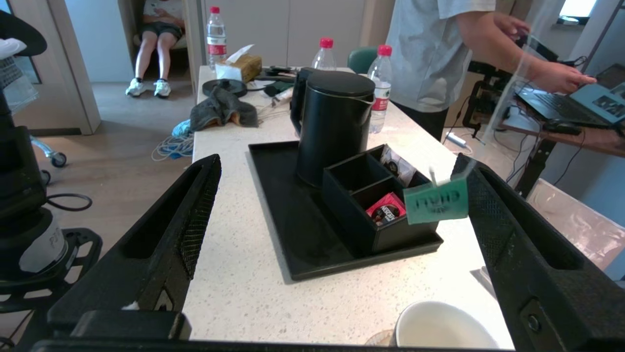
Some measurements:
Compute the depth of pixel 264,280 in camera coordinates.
Approximately 42.9 cm.
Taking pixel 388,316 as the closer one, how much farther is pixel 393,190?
Approximately 14.3 cm.
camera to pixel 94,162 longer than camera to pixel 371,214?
Yes.
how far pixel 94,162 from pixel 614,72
Approximately 289.0 cm.
